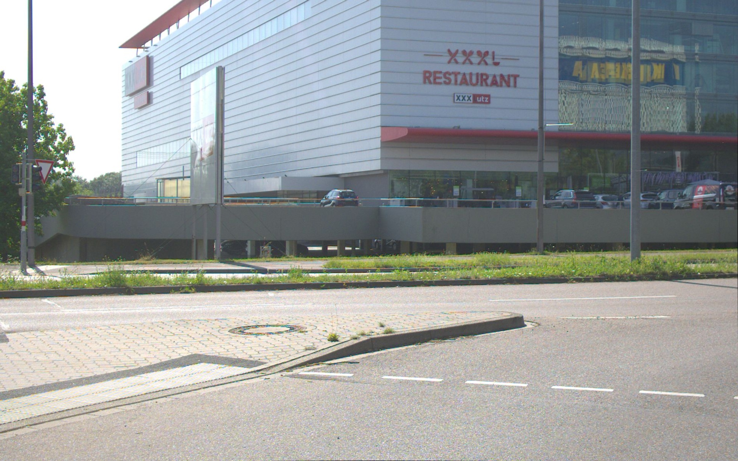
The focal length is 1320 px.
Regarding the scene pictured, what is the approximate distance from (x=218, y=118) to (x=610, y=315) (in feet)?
91.8

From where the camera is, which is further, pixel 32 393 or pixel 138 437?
pixel 32 393

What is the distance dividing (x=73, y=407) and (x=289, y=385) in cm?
184

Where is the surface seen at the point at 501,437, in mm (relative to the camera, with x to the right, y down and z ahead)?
(866, 1351, 8456)

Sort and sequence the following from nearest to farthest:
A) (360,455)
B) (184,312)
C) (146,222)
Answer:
1. (360,455)
2. (184,312)
3. (146,222)

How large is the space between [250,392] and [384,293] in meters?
10.2

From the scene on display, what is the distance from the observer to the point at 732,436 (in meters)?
8.50

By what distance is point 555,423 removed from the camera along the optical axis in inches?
353

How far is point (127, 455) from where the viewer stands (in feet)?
25.3

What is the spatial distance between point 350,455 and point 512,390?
2.91 metres

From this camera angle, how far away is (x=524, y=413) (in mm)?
9430

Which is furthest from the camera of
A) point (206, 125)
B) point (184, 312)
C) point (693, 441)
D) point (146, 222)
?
point (146, 222)

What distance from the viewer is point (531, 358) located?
39.6 ft

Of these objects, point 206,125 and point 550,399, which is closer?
point 550,399

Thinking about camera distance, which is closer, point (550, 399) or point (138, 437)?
point (138, 437)

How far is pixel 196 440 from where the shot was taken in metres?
8.25

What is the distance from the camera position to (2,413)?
9029 mm

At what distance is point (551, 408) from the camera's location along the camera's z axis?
9616 millimetres

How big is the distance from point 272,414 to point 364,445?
1.30 metres

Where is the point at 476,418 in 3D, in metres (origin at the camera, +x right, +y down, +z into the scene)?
(0.76, 1.33, 9.14)

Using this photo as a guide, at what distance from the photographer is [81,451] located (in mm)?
7726

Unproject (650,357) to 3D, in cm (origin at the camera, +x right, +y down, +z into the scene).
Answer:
(264, 122, 1226)

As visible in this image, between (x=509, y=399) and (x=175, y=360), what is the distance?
327 centimetres
